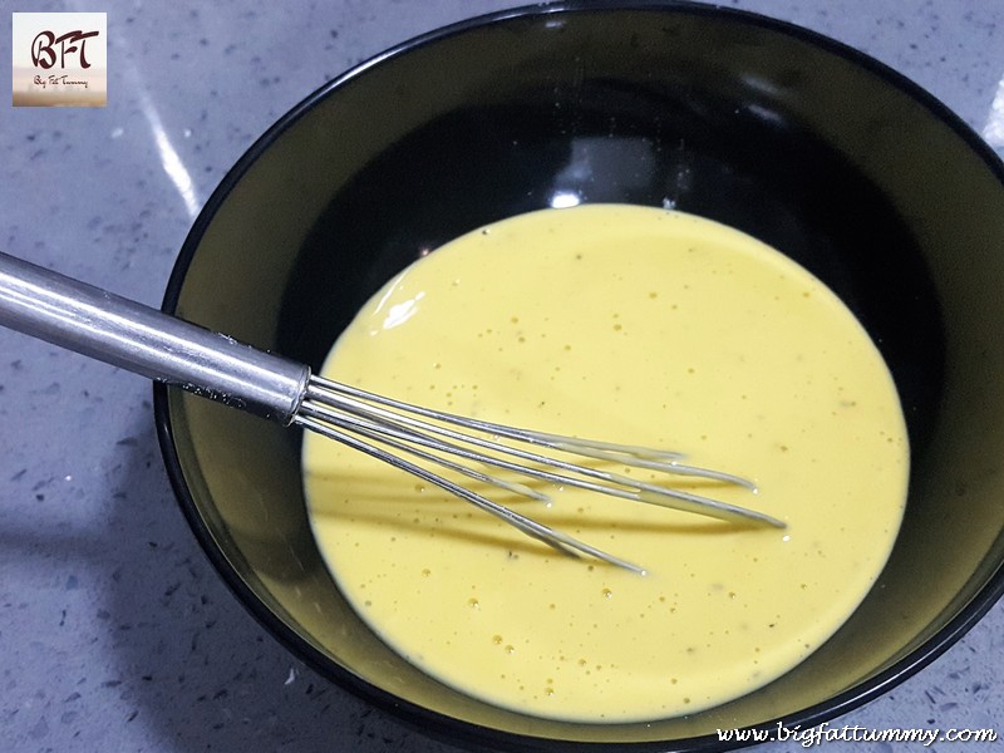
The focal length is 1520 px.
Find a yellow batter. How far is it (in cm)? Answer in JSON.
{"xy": [620, 380], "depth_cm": 35.7}
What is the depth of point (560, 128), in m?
0.377
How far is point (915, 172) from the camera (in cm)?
33.9
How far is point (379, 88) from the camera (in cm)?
34.3
